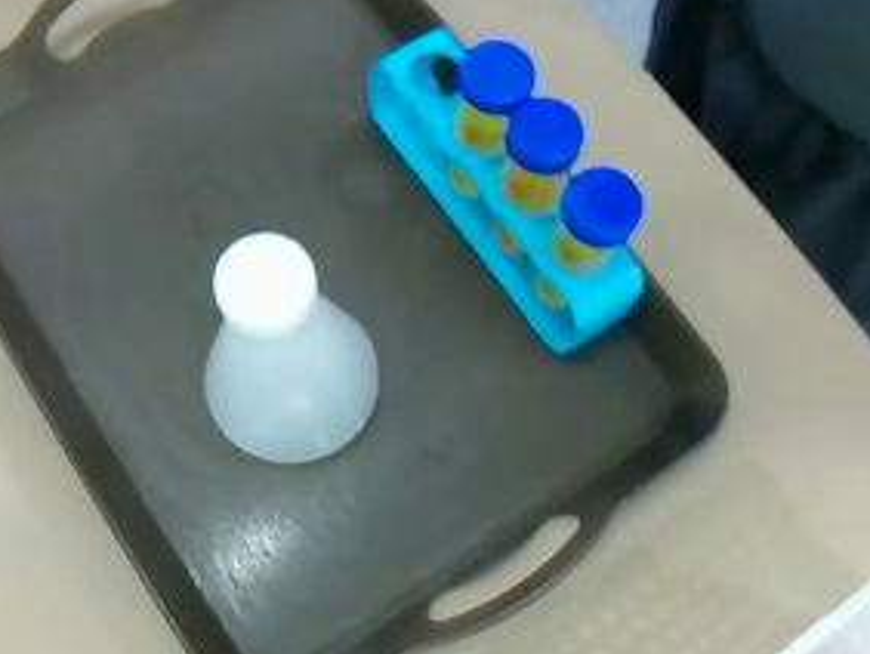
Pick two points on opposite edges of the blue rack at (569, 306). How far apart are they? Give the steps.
True span ≈ 17.4 cm
Opposite edges: (390, 56), (610, 326)
Span in the image = √((610 - 390)² + (326 - 56)²) = 348 px
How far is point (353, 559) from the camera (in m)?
0.53
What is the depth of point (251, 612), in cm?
52.0
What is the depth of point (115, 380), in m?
0.55
